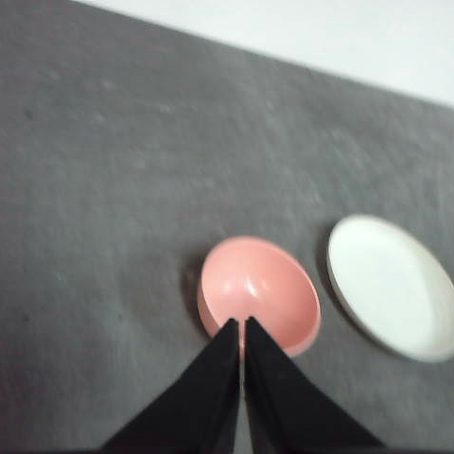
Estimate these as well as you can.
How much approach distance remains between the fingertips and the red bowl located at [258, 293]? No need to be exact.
Around 29 centimetres to go.
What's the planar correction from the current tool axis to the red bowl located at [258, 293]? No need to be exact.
It's 2 centimetres to the right and 15 centimetres down.
